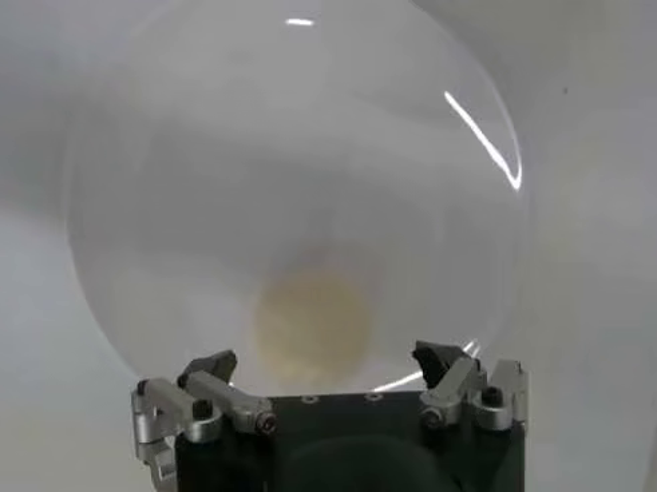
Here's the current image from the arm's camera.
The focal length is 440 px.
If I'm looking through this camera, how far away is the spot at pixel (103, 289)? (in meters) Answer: 0.283 meters
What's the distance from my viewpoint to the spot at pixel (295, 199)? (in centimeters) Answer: 31.1 centimeters
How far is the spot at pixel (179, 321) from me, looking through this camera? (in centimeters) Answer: 29.4 centimeters
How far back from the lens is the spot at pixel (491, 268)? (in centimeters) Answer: 34.0 centimeters
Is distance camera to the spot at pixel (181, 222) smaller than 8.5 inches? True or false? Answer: False
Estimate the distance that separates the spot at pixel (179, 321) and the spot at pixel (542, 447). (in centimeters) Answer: 30.0 centimeters
